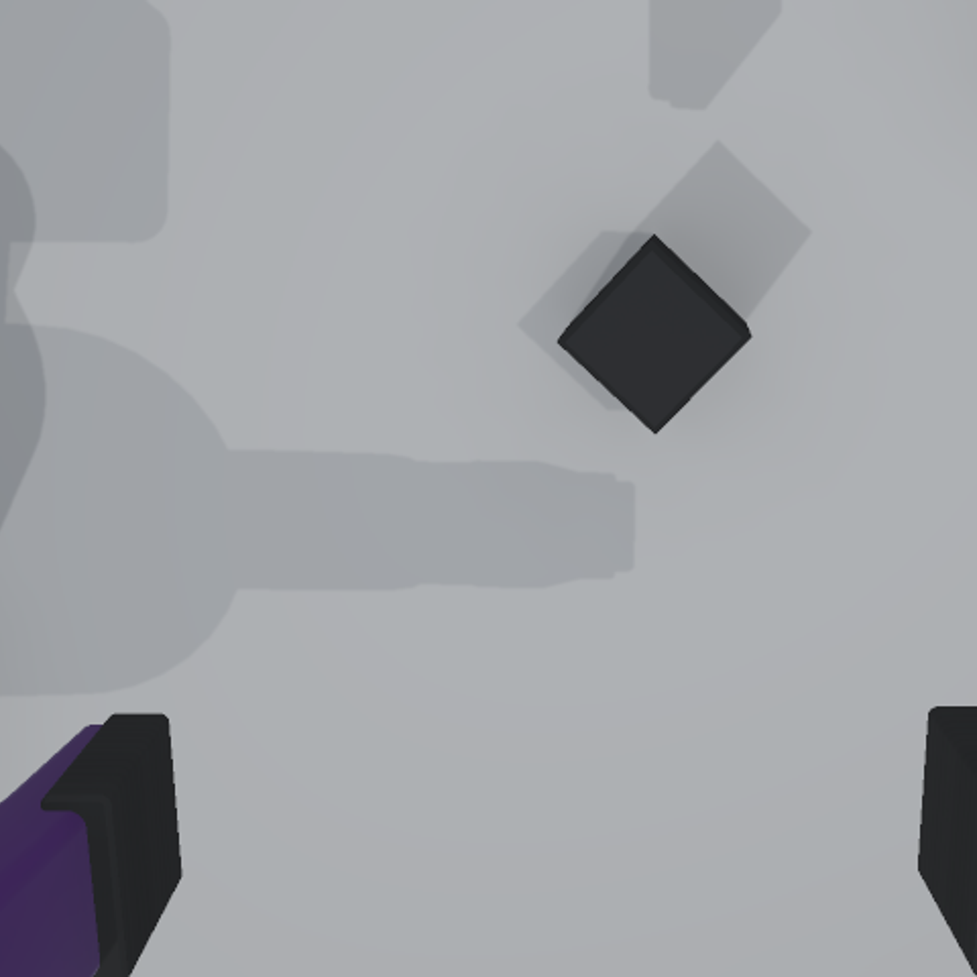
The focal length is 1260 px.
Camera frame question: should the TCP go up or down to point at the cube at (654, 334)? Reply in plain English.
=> Looks like up.
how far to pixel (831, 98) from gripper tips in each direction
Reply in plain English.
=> Travel 52 mm right, 82 mm up and 109 mm forward.
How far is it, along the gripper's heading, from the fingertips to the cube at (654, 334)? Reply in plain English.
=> Around 89 mm to go.
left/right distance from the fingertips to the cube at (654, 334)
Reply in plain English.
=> Should be 19 mm right.
